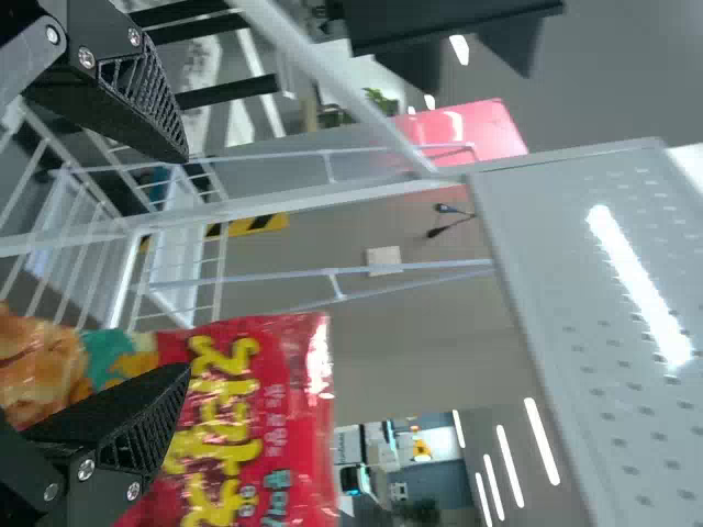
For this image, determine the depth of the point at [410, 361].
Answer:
around 1.50m
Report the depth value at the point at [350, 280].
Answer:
around 1.60m
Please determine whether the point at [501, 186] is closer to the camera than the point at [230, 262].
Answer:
yes
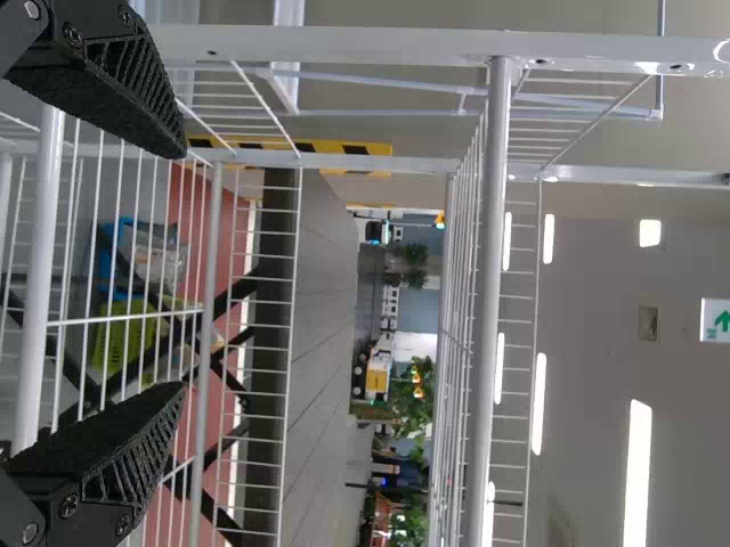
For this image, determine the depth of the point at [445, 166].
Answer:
around 0.50m
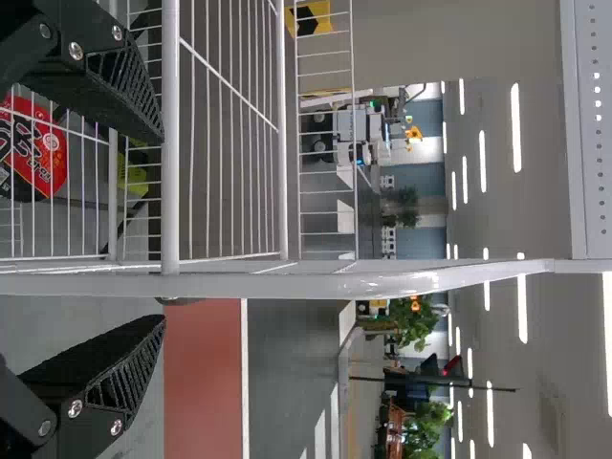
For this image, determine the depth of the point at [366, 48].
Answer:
around 1.81m
